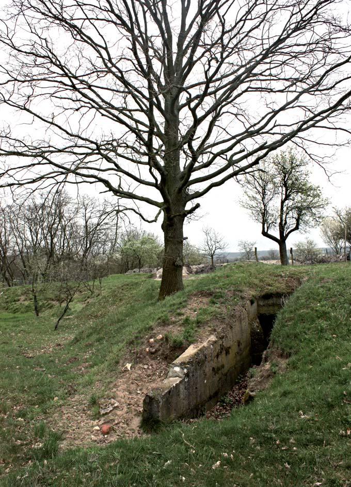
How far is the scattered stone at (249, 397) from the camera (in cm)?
578.5
